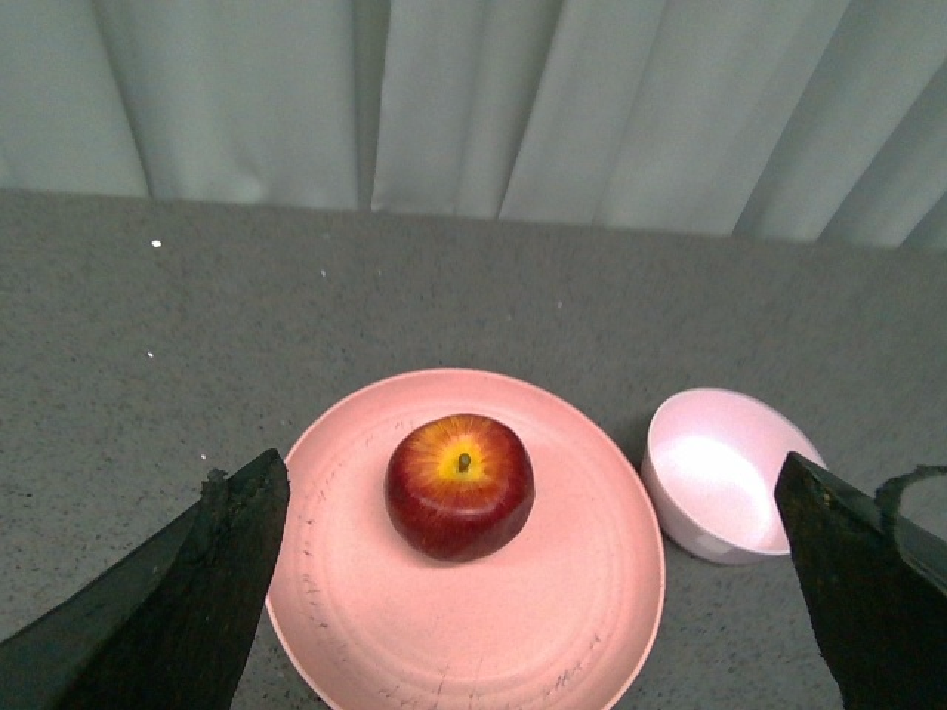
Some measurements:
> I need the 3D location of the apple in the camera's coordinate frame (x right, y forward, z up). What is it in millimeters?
[-7, 295, -56]
